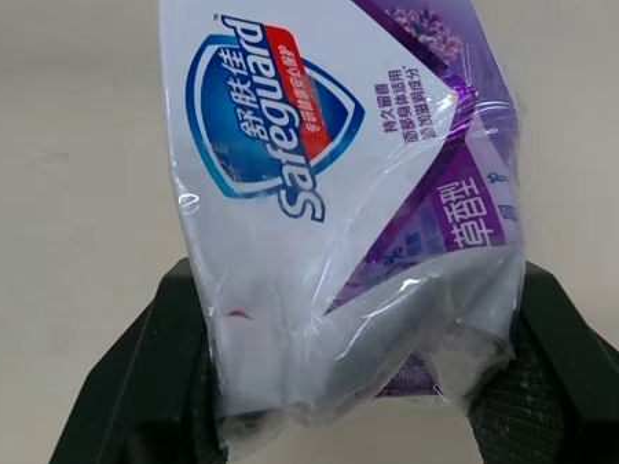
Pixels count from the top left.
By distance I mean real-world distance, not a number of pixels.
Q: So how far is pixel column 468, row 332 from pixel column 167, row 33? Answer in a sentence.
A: The straight-line distance between pixel column 468, row 332 and pixel column 167, row 33 is 2.6 in.
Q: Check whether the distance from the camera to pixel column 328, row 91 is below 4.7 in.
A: Yes.
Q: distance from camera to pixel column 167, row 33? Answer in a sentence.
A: In camera coordinates, pixel column 167, row 33 has a depth of 3.4 in.
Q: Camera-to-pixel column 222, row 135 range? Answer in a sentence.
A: The image puts pixel column 222, row 135 at a depth of 3.1 in.
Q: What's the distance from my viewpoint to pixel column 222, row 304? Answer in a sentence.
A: From the viewpoint of this photo, pixel column 222, row 304 is 2.6 in away.
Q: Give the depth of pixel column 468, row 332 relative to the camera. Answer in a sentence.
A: By my estimate, pixel column 468, row 332 is 2.8 in from the camera.
